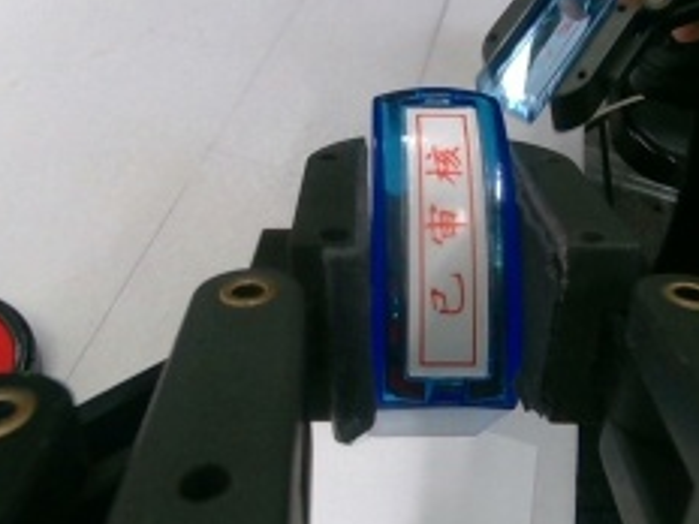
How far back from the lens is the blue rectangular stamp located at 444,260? roughly 0.098 m
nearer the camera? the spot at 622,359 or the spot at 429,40 the spot at 622,359
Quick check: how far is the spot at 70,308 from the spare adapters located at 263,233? spare adapters not found
